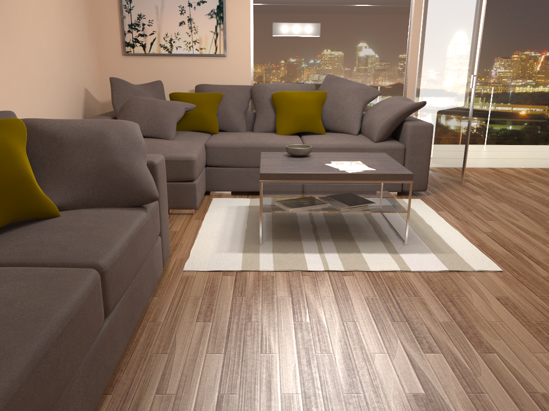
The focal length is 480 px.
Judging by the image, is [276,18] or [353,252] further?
[276,18]

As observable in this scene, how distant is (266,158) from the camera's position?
13.0 feet

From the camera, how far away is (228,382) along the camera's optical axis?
2.03 m

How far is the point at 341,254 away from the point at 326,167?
674 mm

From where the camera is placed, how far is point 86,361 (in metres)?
1.69

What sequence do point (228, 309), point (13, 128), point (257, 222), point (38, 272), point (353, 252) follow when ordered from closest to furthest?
point (38, 272) → point (13, 128) → point (228, 309) → point (353, 252) → point (257, 222)

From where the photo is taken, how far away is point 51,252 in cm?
195

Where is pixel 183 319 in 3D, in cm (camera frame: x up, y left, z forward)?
(-61, 49, 253)

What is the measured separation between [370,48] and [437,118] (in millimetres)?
1210

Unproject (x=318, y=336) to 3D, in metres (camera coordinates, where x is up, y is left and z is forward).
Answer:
(-0.66, -0.22, 2.38)

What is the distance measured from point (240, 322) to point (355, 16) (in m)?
4.59

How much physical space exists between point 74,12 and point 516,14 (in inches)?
312

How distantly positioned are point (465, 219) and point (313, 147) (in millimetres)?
1575

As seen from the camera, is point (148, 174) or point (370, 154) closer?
point (148, 174)

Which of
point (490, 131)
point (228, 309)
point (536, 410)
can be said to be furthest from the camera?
point (490, 131)

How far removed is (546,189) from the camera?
530 centimetres

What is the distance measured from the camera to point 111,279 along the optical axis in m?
1.95

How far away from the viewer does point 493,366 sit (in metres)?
2.15

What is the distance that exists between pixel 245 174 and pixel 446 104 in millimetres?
2615

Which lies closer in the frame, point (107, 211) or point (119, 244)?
point (119, 244)

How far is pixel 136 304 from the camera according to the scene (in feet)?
7.67

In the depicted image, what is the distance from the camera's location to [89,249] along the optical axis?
199 cm

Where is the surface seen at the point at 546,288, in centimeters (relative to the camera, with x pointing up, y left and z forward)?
(-51, -167, 292)
